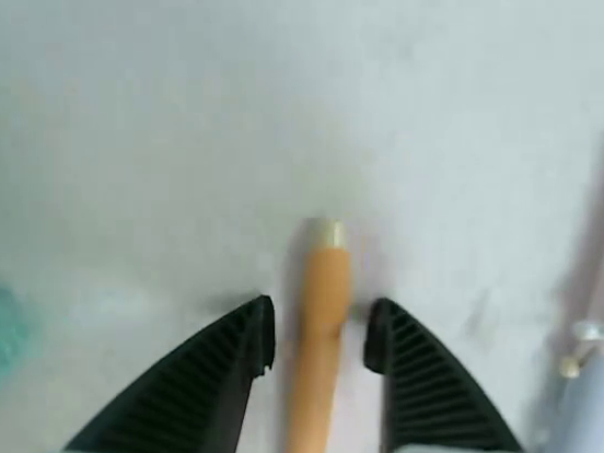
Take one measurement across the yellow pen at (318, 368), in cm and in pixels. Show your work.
Actual span ≈ 1.2 cm
Edges: (293, 366), (338, 371)
Span in pixels = √((338 − 293)² + (371 − 366)²) = 45 px
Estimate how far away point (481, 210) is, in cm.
11.5
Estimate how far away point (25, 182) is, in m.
0.113
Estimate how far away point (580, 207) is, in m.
0.115
